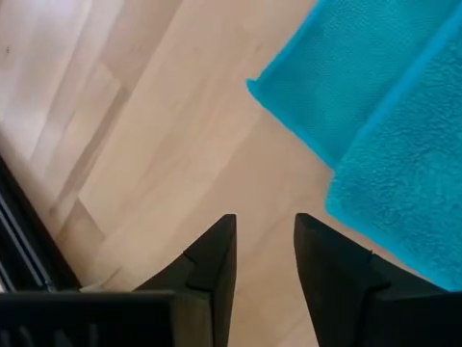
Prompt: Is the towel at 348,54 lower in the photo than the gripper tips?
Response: no

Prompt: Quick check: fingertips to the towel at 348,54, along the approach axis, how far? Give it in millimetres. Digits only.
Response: 67

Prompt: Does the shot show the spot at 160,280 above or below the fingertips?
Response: below

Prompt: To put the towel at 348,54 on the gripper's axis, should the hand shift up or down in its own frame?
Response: up

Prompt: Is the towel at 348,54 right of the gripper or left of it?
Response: right

